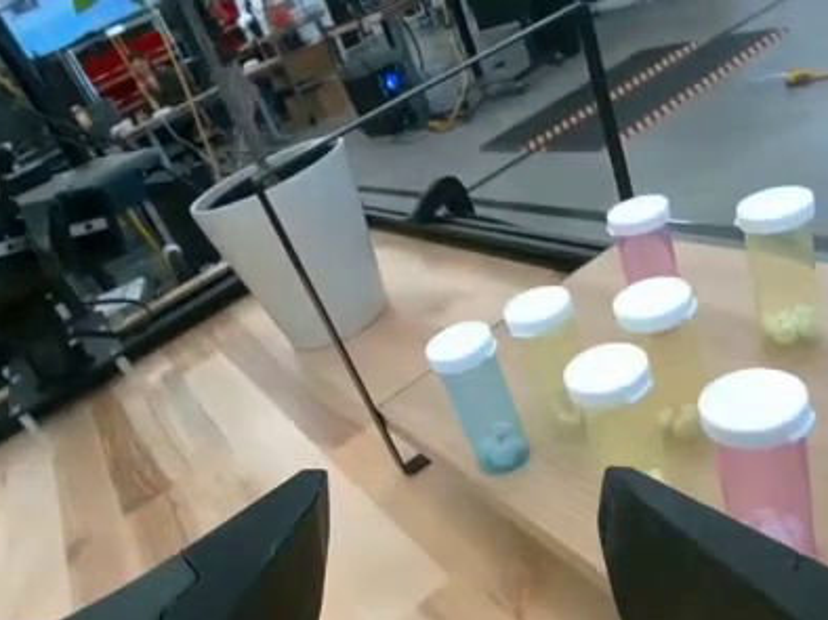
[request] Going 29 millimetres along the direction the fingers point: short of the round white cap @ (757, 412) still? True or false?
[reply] true
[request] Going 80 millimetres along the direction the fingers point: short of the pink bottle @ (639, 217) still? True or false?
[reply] true
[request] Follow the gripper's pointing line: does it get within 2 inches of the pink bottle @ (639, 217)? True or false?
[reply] false
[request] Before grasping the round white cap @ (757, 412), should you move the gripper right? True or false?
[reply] true
